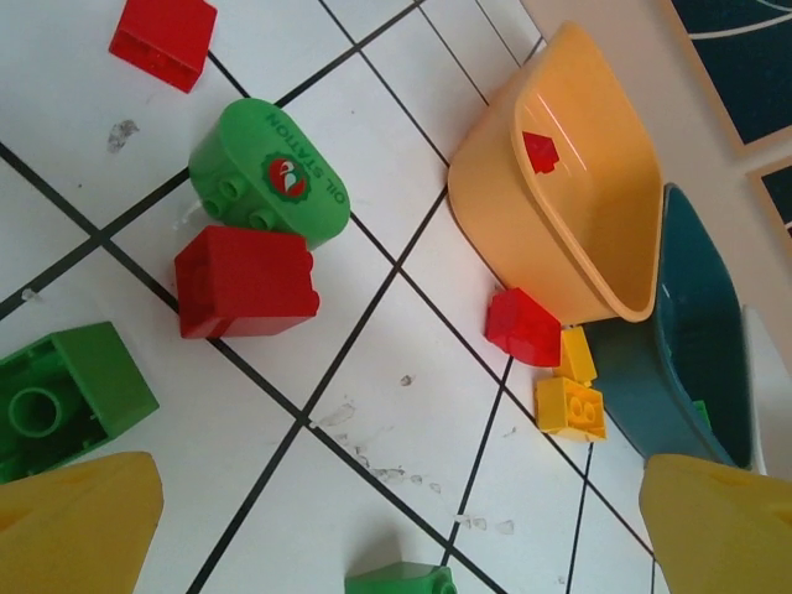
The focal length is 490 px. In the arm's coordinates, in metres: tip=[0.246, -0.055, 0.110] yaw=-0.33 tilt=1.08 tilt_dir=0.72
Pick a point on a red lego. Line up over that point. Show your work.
Red lego: at (243, 279)
Spot straight below the gripper: (189, 491)
Offset right in the image ≈ -0.006 m, after correcting for the viewing angle (in raw pixels, the point is right of the landing spot)
Offset up in the image ≈ 0.066 m
Image right, in the arm's axes = (cos(yaw), sin(yaw)) = (cos(-0.33), sin(-0.33)) = (0.946, -0.324)
Image up, in the arm's axes = (-sin(yaw), cos(yaw)) = (0.324, 0.946)
Move = offset right × image right + offset up × image up = -0.006 × (0.946, -0.324) + 0.066 × (0.324, 0.946) = (0.016, 0.064) m
Target = tip + move = (0.246, -0.055) + (0.016, 0.064) = (0.262, 0.009) m
Distance to move = √(0.016² + 0.064²) = 0.066 m
Lined up before moving (within 0.02 m)? 0.066 ≥ 0.02, so no
